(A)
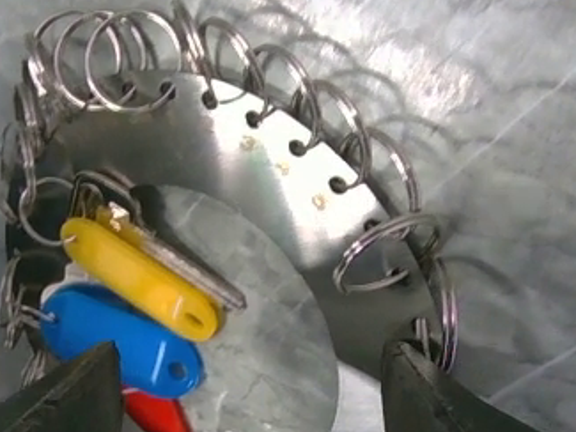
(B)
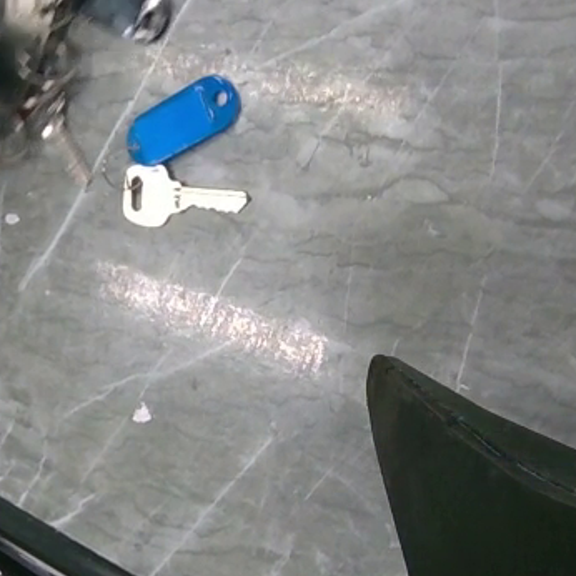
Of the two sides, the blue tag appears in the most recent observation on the left.
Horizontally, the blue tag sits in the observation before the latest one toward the left.
